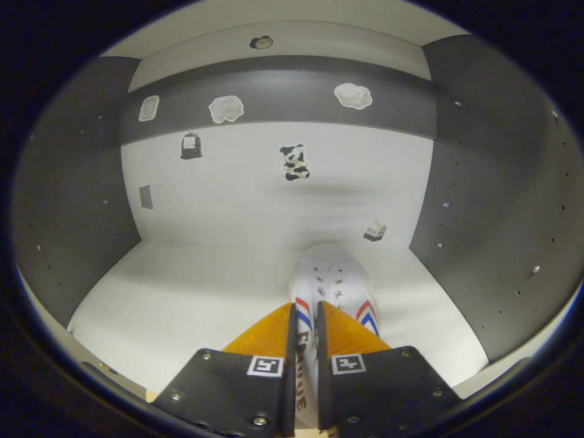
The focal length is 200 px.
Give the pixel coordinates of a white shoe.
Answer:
(333, 283)

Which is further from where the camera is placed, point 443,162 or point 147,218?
point 147,218

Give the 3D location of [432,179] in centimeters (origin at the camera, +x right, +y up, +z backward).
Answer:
(20.1, 6.7, -22.2)

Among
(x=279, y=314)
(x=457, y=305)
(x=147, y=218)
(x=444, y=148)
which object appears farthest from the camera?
(x=147, y=218)

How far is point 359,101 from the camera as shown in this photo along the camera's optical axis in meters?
0.193

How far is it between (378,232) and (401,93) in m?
0.236

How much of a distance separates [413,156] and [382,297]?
0.703ft

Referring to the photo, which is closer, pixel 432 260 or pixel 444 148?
pixel 444 148

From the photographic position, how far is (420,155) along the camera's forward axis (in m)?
0.218

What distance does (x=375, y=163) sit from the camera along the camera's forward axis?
0.229 metres

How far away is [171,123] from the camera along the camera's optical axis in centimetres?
20.7

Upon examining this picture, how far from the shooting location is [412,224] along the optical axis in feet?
0.879

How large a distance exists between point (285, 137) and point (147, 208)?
0.259 m

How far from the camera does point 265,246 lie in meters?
0.288

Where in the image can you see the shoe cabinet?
[497, 207]

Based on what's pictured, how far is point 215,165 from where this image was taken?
23.7 cm

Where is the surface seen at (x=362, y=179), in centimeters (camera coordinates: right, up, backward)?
(9.3, 6.0, -24.0)

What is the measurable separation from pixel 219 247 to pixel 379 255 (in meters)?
0.251

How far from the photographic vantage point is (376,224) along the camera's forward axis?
10.55 inches

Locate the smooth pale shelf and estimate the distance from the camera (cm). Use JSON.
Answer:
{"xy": [180, 298], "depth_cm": 17.9}
